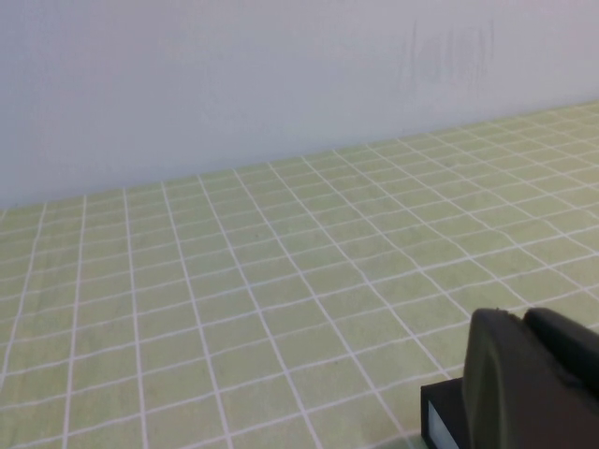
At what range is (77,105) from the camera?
28.33 inches

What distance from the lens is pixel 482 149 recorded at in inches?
29.88

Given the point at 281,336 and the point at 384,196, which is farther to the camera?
the point at 384,196

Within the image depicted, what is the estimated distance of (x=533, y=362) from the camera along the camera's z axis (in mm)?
89

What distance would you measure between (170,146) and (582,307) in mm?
548

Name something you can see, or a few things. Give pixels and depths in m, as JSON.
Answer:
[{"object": "pale wall", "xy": [280, 75], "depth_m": 0.766}, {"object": "case", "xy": [441, 417], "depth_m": 0.288}]

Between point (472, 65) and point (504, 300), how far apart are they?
0.489 metres

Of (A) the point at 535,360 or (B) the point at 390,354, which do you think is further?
(B) the point at 390,354

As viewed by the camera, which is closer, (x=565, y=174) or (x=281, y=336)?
(x=281, y=336)

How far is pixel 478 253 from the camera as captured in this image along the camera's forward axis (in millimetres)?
518

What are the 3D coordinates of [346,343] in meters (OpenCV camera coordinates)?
(0.038, 0.084, 0.424)

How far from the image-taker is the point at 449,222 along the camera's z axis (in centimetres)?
58.4

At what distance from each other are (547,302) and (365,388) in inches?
6.50

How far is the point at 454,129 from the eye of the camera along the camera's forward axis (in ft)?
2.777

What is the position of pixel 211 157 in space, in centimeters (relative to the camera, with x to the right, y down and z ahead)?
(-11.9, -10.5, 79.6)

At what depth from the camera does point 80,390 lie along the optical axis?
16.26 inches

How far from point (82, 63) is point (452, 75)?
1.659ft

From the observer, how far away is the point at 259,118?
787 mm
